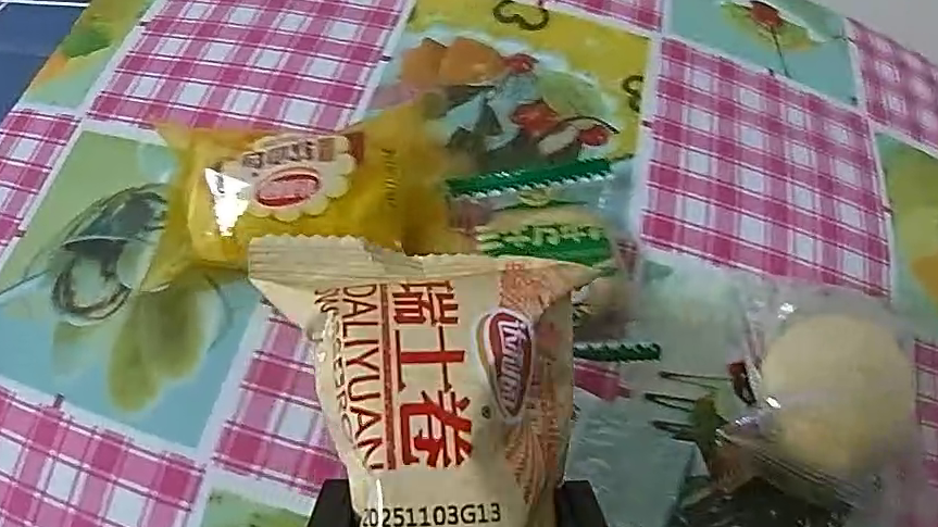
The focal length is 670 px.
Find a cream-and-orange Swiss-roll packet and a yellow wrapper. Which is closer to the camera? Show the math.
Cream-and-orange Swiss-roll packet: at (444, 360), depth ≈ 10.1 cm
Yellow wrapper: at (372, 178), depth ≈ 20.6 cm
Depths: 10.1 < 20.6
Closer: cream-and-orange Swiss-roll packet
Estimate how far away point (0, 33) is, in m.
0.292
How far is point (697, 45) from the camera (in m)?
0.299
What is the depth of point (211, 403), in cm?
21.1
